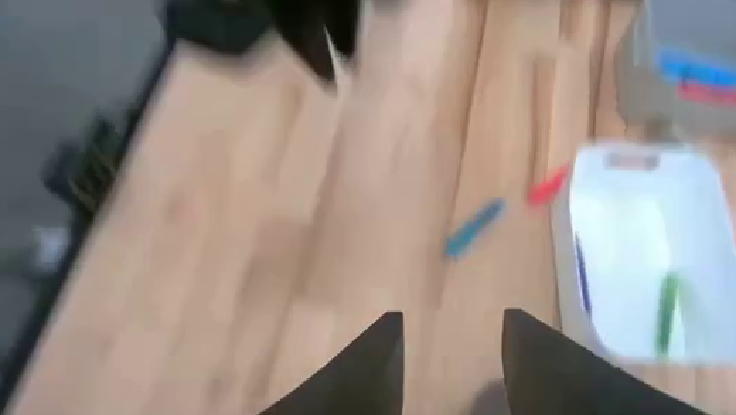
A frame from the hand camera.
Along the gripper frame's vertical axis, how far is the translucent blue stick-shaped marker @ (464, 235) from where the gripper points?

94 millimetres down

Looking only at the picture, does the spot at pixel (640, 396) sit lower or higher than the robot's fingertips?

lower

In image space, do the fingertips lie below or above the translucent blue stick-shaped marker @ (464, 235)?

below

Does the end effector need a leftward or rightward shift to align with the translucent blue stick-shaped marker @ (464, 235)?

right

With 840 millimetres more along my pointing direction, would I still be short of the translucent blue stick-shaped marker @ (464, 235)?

no

